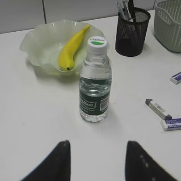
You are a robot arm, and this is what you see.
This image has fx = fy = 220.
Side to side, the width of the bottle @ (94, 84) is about 5.7 cm.
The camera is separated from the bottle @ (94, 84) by 36.5 cm.
